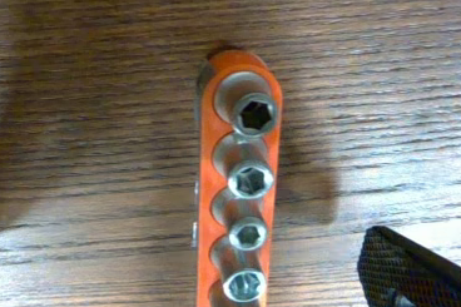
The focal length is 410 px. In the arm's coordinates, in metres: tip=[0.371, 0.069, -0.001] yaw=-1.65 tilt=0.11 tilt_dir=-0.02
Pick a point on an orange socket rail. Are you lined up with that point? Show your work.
Orange socket rail: at (207, 179)
Spot straight below the gripper: (167, 225)
Offset right in the picture ≈ 0.008 m
Offset up in the picture ≈ 0.021 m
Picture right, in the arm's axes = (cos(yaw), sin(yaw)) = (cos(-1.65), sin(-1.65)) = (-0.079, -0.997)
Picture up, in the arm's axes = (-sin(yaw), cos(yaw)) = (0.997, -0.079)
Move = offset right * picture right + offset up * picture up = 0.008 * (-0.079, -0.997) + 0.021 * (0.997, -0.079) = (0.020, -0.010) m
New position = tip + move = (0.371, 0.069) + (0.020, -0.010) = (0.391, 0.059) m
Distance to move = sqrt(0.020^2 + (-0.010)^2) = 0.022 m
Lined up (within 0.02 m)? 0.022 >= 0.02, so no
